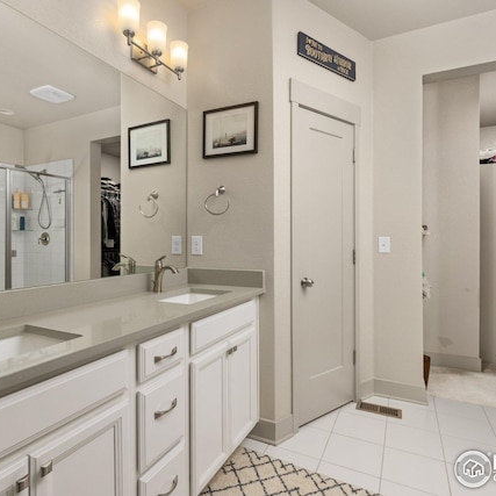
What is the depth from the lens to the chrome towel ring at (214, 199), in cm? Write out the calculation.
Opposite edges: (219, 185), (219, 215)
Actual size across the view ≈ 18.9 cm
Size in the image = 215 - 185 = 30 px
Focal length ≈ 370 px
Distance = focal length * actual size / size in the image = 370 * 18.9 / 30 = 233.1 cm
